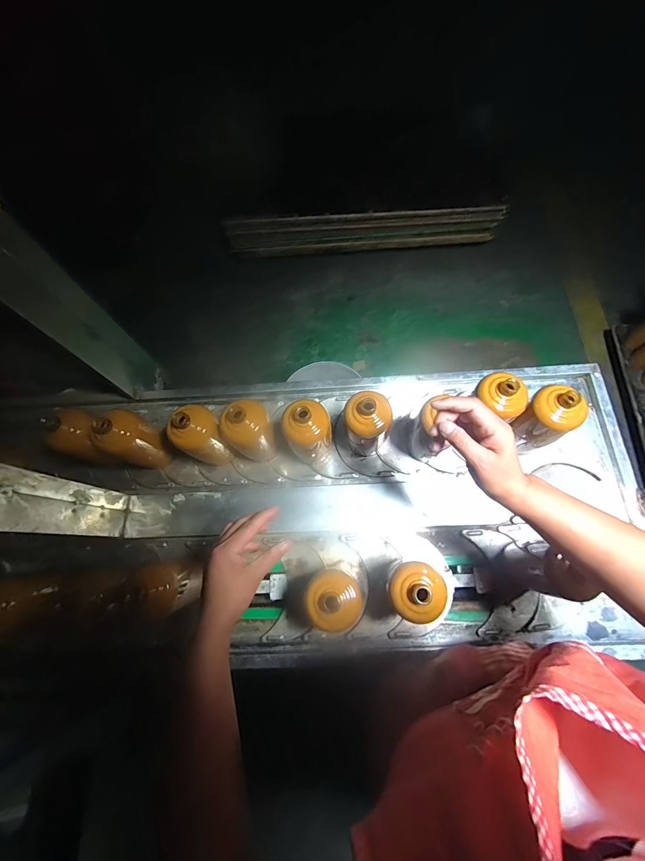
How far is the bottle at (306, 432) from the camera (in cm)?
63.3
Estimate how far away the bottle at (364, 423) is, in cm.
63.2
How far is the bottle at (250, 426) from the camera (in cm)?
64.2
